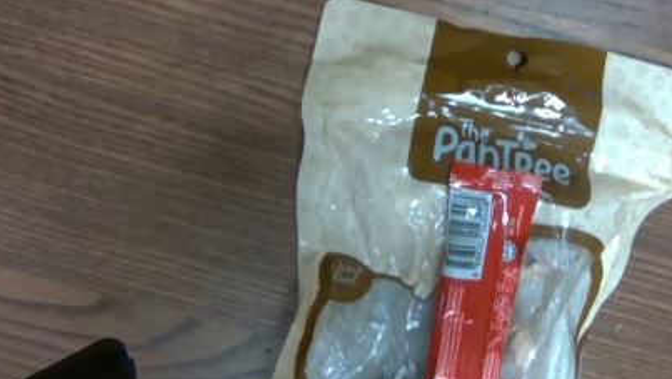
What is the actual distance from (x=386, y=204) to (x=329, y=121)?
0.038 metres

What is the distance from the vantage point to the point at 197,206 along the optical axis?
0.792 ft

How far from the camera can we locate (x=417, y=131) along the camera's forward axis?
198 millimetres

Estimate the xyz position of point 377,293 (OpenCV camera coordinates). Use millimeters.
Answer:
(18, 42, 223)

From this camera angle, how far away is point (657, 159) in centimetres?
19.6

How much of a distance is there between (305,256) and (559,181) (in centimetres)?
10.6

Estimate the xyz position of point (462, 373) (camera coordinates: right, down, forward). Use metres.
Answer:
(0.048, 0.070, 0.202)

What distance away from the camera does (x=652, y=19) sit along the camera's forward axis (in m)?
0.198

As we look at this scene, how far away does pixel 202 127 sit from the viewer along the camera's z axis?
233mm

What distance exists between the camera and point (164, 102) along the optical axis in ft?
0.766

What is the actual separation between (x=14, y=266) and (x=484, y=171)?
0.690 feet

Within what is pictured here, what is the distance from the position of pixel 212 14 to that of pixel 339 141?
0.074 m

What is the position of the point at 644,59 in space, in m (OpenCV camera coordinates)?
(0.123, -0.052, 0.201)

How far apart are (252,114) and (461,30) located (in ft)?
0.298

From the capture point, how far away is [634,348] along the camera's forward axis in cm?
22.8

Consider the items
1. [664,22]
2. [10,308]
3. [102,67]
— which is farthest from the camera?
[10,308]

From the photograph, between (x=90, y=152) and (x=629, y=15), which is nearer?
(x=629, y=15)

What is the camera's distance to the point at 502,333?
0.199 metres

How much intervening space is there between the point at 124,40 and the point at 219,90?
43mm

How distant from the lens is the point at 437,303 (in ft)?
0.657

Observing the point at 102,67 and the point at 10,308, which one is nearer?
the point at 102,67

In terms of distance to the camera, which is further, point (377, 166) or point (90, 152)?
point (90, 152)

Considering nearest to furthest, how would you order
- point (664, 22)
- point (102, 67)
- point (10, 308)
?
point (664, 22) → point (102, 67) → point (10, 308)
